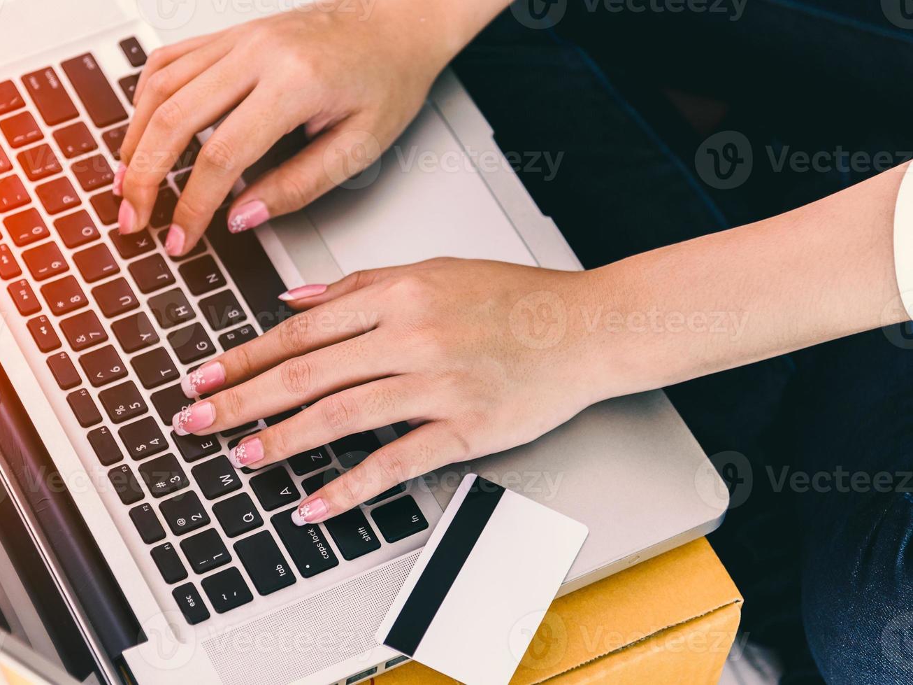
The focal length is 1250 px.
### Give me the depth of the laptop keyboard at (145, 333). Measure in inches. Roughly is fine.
Depth: 23 in.

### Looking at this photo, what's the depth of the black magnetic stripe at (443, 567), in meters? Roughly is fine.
About 0.54 m.

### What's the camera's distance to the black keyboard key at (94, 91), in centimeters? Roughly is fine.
The black keyboard key at (94, 91) sits about 62 cm away.

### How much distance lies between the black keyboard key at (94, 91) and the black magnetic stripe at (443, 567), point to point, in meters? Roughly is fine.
I get 0.29 m.

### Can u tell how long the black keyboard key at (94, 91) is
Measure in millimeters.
around 38 mm

